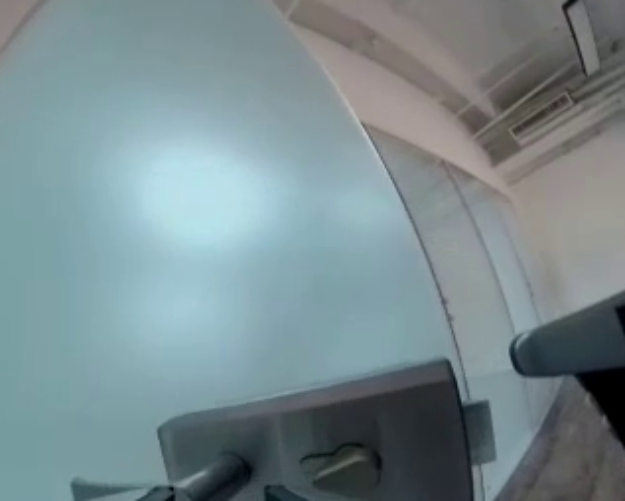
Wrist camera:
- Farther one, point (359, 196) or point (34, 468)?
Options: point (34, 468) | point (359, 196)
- point (359, 196)
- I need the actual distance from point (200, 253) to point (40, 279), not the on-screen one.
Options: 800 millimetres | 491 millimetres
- 491 millimetres
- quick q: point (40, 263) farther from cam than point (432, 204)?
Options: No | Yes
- No
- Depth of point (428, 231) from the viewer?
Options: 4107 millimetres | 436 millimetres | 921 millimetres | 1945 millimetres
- 1945 millimetres
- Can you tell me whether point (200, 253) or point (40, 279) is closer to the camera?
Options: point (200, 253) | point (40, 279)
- point (40, 279)
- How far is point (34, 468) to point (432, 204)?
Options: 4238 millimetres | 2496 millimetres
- 2496 millimetres
